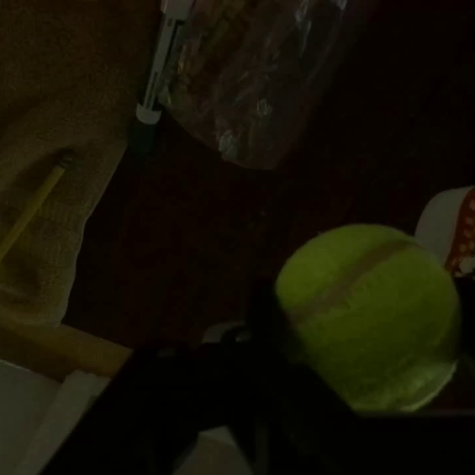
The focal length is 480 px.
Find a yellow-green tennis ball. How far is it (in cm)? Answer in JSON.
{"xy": [364, 285], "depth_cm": 13.8}
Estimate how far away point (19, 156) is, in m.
0.362
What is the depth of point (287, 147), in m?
0.344
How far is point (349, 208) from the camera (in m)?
0.375
